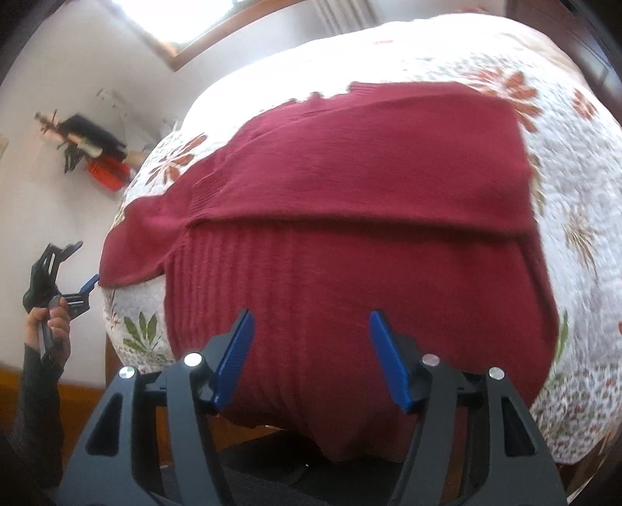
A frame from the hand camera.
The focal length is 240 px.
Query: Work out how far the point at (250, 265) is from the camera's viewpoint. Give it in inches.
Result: Depth: 8.6 inches.
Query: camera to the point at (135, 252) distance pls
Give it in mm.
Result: Close to 348 millimeters.
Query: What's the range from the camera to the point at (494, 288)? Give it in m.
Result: Somewhere near 0.144 meters.
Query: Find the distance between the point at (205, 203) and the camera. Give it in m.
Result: Looks like 0.300 meters.
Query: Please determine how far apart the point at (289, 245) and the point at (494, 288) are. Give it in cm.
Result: Close to 17.3 centimeters.
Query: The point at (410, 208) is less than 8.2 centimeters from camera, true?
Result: no
